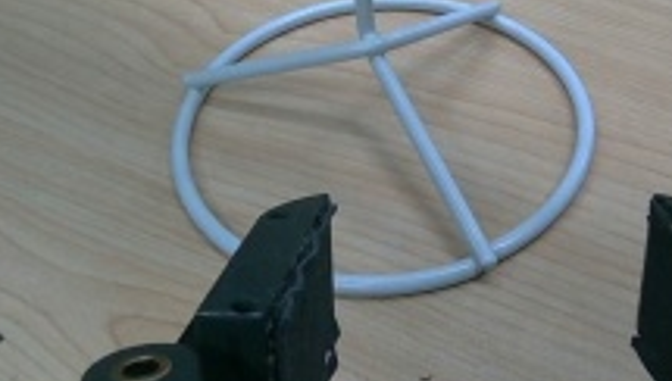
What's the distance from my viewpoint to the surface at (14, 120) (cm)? 24.9 centimetres or so.
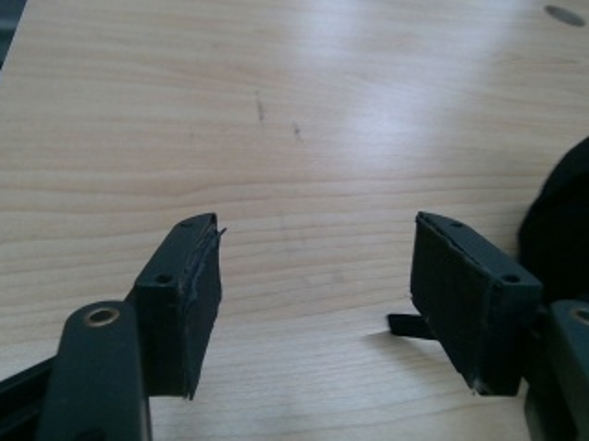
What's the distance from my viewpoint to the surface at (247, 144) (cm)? 22.8 centimetres or so.
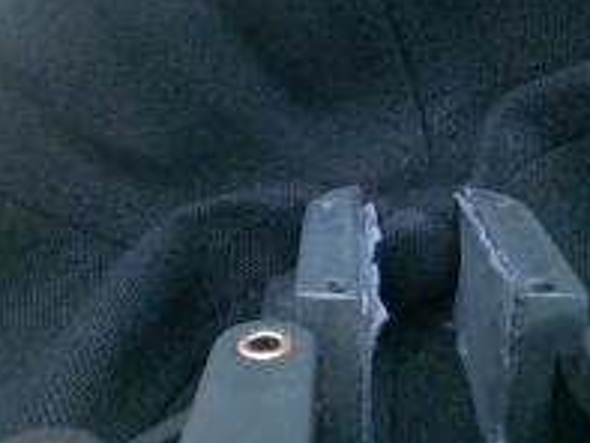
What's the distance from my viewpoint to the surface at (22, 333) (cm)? 12.6 centimetres or so.
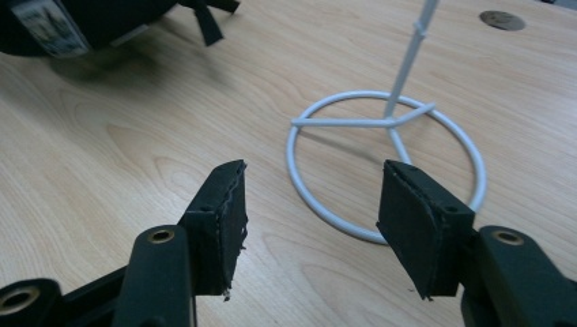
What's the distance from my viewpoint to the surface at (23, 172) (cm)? 20.1 centimetres or so.
